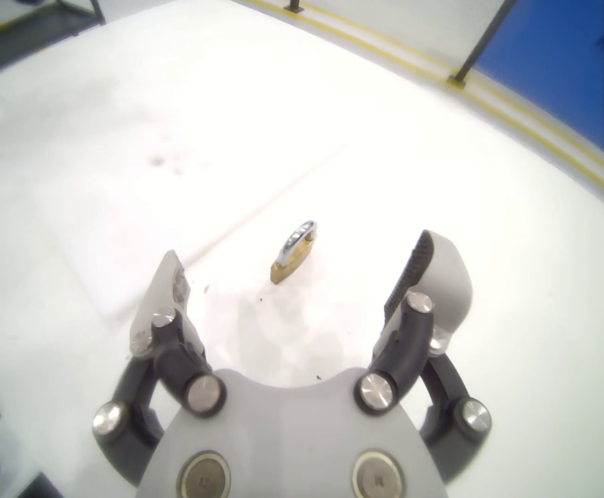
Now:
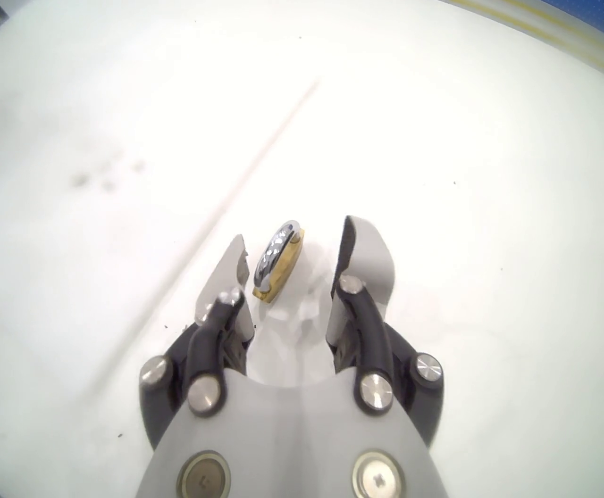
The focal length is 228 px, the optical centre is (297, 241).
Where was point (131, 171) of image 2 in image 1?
[196, 165]
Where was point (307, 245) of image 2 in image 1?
[315, 249]
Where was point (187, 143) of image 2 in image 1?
[243, 157]
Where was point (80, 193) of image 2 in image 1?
[152, 168]
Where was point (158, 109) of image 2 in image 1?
[227, 128]
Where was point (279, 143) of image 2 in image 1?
[310, 175]
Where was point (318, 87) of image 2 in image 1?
[347, 144]
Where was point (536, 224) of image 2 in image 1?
[491, 281]
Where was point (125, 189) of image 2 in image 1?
[188, 176]
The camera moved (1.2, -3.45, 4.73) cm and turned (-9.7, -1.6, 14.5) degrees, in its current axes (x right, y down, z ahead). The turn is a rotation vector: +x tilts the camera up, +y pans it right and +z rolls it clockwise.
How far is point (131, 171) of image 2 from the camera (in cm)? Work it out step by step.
Match in image 1: (196, 165)
Lens distortion: small
Corrected for the turn = (196, 165) rotated by (9.7, 1.6, -14.5) degrees = (176, 150)
Shift in x = 176 − 131 = 45 px
Pixels from centre = 176 − 297 = -121 px
Depth = (focal length × move right − pixels from centre × move ahead) / shift = (228 × 1.2 − (-121) × 4.73) / 45 = (273.6 − (-572.33)) / 45 = 845.93 / 45 = 18.8 cm
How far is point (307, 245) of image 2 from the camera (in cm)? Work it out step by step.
Match in image 1: (315, 249)
Lens distortion: small
Corrected for the turn = (315, 249) rotated by (9.7, 1.6, -14.5) degrees = (318, 205)
Shift in y = 205 − 245 = -40 px
Pixels from centre = 205 − 241 = -36 px
Depth = (focal length × move down − pixels from centre × move ahead) / shift = (228 × (-3.45) − (-36) × 4.73) / (-40) = (-786.6 − (-170.28)) / (-40) = -616.32 / (-40) = 15.4 cm
